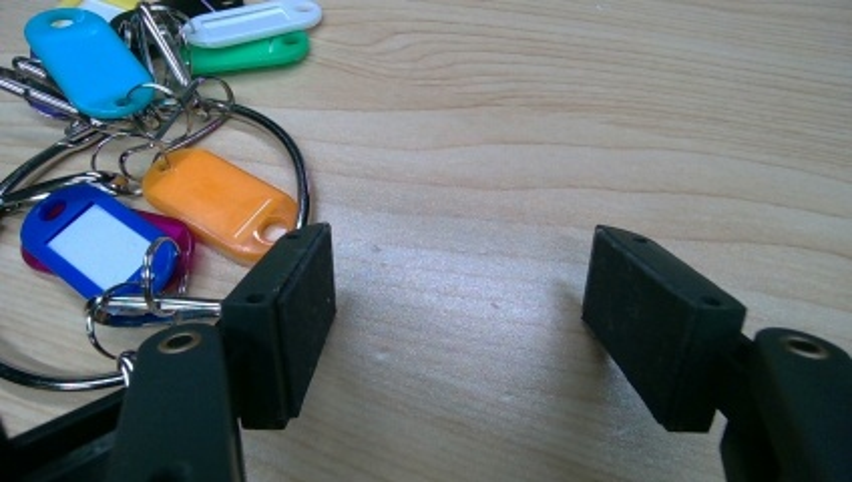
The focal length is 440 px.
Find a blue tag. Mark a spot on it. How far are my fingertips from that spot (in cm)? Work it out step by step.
Where the fingertips would meet: pixel (459, 266), depth: about 11.2 cm
Blue tag: pixel (93, 65), depth: about 12.5 cm
Ahead = object depth - fingertip depth = 12.5 - 11.2 = 1.3 cm
Right of the fingertips: about -10.4 cm
Down from the fingertips: about -5.7 cm
Straight-line distance = sqrt(ahead^2 + right^2 + down^2) = sqrt(1.3^2 + (-10.4)^2 + (-5.7)^2) = 11.9 cm
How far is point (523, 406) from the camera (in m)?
0.098
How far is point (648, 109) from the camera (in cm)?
14.2
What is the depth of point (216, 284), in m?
0.110
